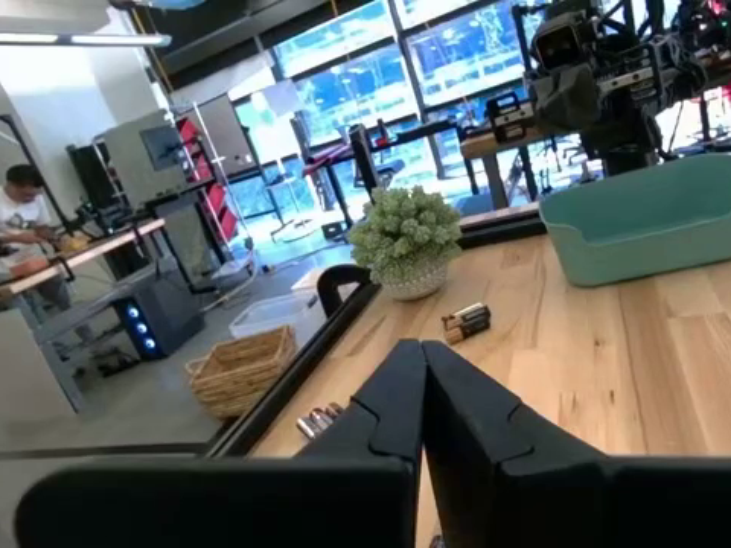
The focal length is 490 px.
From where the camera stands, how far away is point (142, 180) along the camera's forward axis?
4118 mm

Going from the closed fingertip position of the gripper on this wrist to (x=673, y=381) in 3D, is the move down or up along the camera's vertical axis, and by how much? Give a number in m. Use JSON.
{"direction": "down", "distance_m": 0.057}

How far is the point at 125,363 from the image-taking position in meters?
3.518

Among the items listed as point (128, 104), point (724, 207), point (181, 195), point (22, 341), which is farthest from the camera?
point (128, 104)

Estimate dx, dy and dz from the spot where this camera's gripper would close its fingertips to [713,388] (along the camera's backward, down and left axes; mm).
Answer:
(-218, 59, -225)

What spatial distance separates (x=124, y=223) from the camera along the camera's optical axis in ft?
12.691

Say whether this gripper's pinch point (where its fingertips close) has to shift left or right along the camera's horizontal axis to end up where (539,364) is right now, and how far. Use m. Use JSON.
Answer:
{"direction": "right", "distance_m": 0.138}

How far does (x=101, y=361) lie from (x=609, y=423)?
12.462 ft

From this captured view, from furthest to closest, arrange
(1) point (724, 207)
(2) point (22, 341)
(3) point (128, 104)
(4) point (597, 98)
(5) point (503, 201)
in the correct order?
(3) point (128, 104) → (2) point (22, 341) → (5) point (503, 201) → (1) point (724, 207) → (4) point (597, 98)

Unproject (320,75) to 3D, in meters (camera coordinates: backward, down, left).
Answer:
(-4.633, -1.857, 0.417)

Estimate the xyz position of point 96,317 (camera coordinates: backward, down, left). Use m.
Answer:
(-3.299, 0.289, 1.780)

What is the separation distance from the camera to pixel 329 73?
4.612 metres

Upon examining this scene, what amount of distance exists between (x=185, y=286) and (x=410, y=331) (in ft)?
11.160

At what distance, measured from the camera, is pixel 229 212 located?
204.90 inches

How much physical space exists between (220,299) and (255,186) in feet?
4.769

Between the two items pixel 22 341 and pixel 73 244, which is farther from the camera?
pixel 73 244

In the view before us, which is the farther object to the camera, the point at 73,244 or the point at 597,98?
the point at 73,244

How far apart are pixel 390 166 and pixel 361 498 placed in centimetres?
508.5

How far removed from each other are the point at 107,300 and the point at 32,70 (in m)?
2.412

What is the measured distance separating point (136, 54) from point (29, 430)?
12.073 ft

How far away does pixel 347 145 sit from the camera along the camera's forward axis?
460.7 centimetres

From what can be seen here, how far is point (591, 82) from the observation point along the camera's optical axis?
49.1 cm

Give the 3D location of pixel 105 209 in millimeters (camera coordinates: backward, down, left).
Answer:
(-3925, -508, 2041)

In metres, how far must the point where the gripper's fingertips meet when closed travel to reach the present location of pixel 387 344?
0.454

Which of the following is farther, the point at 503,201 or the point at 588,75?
the point at 503,201

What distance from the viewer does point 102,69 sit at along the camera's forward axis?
4.707 m

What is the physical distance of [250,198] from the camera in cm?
523.6
